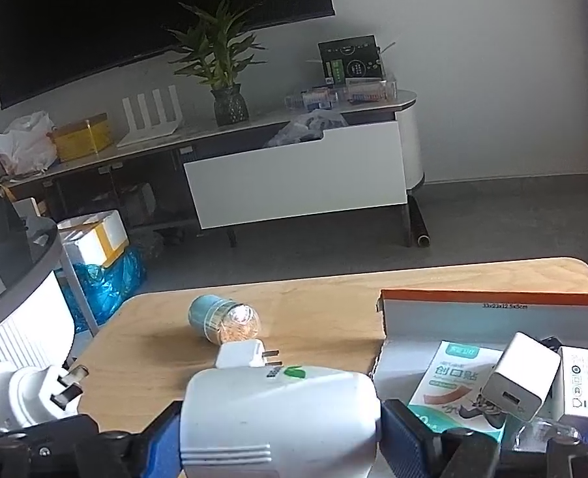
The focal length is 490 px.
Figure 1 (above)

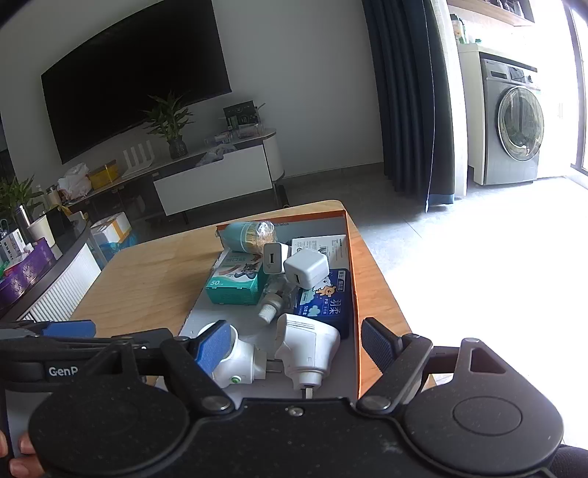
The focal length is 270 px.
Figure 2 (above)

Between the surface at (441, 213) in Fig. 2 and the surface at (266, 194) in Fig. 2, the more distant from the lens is the surface at (266, 194) in Fig. 2.
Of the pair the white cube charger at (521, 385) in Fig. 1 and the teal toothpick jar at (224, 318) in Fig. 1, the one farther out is the teal toothpick jar.
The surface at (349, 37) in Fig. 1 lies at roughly 148.7 centimeters from the camera.
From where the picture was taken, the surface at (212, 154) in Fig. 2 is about 123.8 centimeters away.
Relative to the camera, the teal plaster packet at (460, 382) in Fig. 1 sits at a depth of 30.7 centimeters.
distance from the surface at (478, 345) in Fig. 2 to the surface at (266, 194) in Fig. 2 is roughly 168.4 centimeters
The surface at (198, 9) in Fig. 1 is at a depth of 130.2 centimeters.
